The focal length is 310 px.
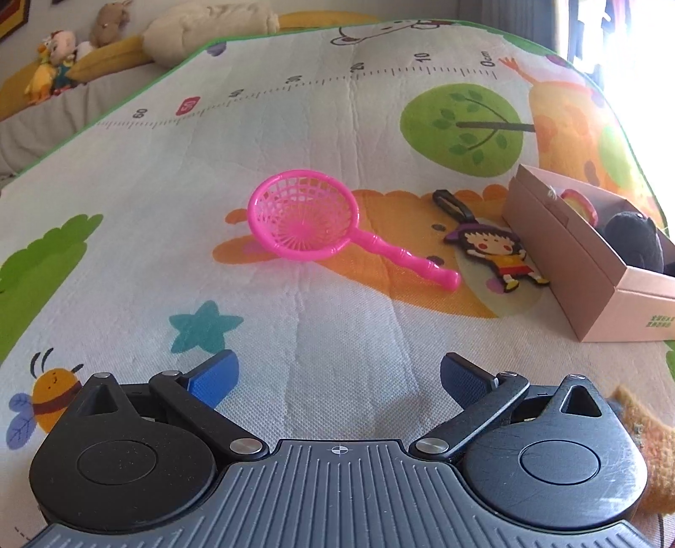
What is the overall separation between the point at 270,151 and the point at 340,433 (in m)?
0.354

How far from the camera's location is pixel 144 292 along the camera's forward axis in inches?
7.66

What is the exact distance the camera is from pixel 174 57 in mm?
624

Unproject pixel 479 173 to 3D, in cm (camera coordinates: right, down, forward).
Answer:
(17.6, -13.1, 35.2)

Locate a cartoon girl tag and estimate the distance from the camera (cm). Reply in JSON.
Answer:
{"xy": [498, 253], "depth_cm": 25.5}

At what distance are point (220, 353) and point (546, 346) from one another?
0.656 feet

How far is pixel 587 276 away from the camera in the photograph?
0.179 metres

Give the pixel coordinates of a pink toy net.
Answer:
(304, 224)

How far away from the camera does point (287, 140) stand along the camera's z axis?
1.247 ft

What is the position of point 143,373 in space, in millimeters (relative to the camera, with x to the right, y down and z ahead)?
(-106, 52, 143)

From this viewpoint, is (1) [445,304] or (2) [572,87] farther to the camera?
(2) [572,87]

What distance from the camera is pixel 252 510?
43mm

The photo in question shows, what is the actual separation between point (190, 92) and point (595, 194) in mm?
685

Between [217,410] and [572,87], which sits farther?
[572,87]

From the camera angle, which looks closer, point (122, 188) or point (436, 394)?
point (436, 394)

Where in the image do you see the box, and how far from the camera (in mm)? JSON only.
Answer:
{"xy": [561, 253], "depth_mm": 214}

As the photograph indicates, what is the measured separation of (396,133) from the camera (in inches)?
14.21

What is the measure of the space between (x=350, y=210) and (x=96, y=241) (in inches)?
9.90

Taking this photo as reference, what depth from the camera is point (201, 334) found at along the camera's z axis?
0.171 m

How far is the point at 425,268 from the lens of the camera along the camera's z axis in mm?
220
